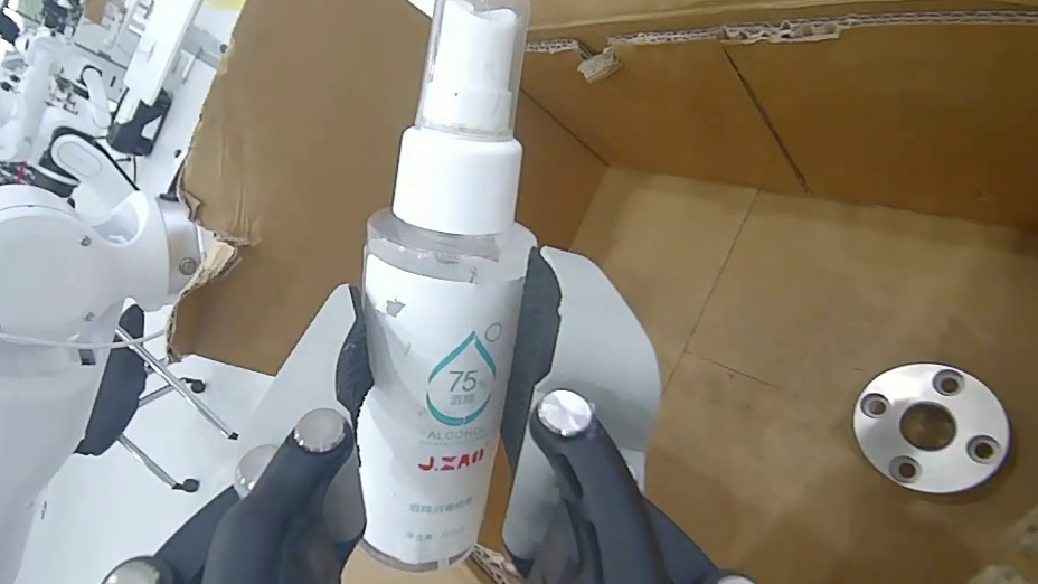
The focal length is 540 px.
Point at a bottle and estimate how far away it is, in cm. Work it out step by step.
Position in the image: (446, 256)
Endpoints: (365, 261), (521, 289)
Apparent size = √((521 - 365)² + (289 - 261)²) = 158 px
True size ≈ 3.5 cm
Distance from the camera = focal length × true size / apparent size = 540 × 3.5 / 158 = 12.0 cm
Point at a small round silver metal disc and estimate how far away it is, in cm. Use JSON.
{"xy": [928, 424], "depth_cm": 23.1}
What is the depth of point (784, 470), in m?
0.28
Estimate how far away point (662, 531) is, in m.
0.08
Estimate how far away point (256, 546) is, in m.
0.07
